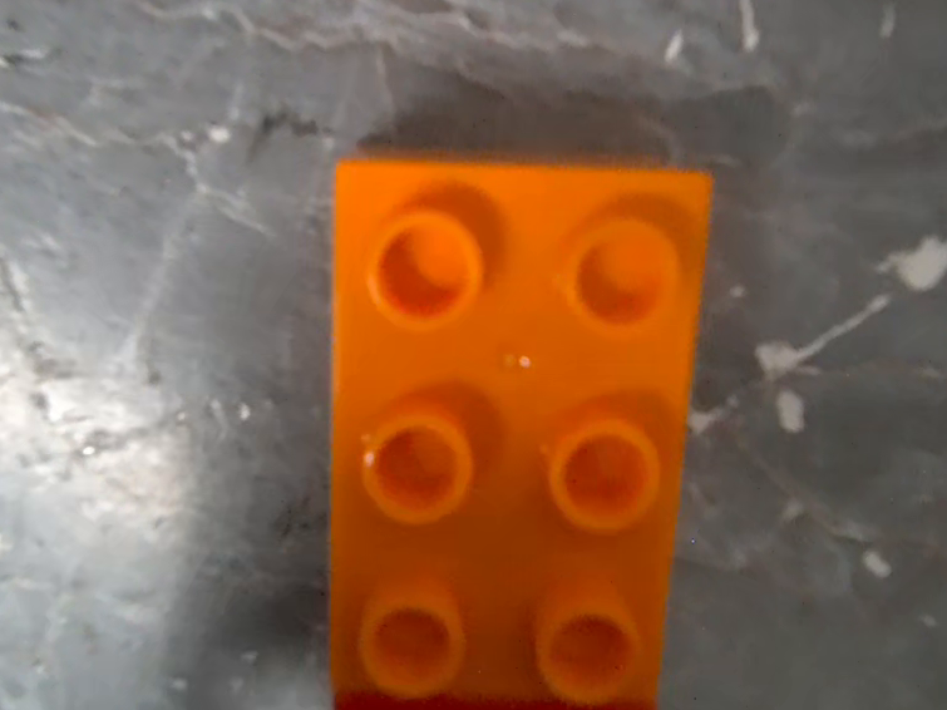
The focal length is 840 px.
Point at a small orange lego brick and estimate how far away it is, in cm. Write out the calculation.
Position in the image: (511, 280)
Edges: (333, 426), (683, 440)
Apparent size = √((683 − 333)² + (440 − 426)²) = 350 px
Physical size ≈ 3.1 cm
Depth = focal length × physical size / apparent size = 840 × 3.1 / 350 = 7.4 cm
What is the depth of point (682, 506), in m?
0.097
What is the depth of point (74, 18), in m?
0.087
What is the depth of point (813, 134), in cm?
8.8
